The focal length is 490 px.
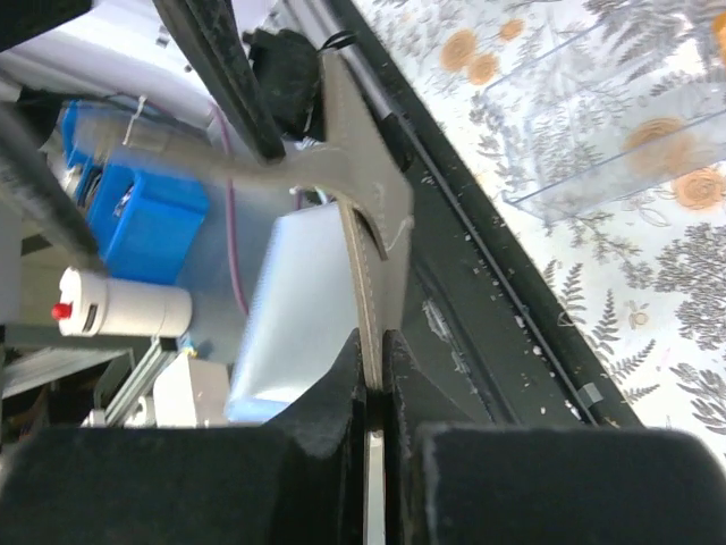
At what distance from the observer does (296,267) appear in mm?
211

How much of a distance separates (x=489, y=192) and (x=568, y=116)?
0.084m

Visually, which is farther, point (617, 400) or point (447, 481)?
point (617, 400)

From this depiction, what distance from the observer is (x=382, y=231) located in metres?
0.138

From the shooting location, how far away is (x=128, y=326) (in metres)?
0.702

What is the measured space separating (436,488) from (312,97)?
1.500 feet

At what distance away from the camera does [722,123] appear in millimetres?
299

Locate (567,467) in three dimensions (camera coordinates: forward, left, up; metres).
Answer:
(0.031, -0.013, -0.013)

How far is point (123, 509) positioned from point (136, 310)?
0.736m

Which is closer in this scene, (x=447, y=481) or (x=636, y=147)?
(x=447, y=481)

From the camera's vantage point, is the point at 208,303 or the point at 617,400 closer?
the point at 617,400

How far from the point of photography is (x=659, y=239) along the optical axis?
31.5 cm

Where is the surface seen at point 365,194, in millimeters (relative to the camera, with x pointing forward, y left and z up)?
(126, -1, 20)

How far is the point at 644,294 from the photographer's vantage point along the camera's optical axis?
0.315 m

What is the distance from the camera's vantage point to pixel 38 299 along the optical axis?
2315mm

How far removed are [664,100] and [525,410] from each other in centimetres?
23.8

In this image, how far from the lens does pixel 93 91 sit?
71.5cm
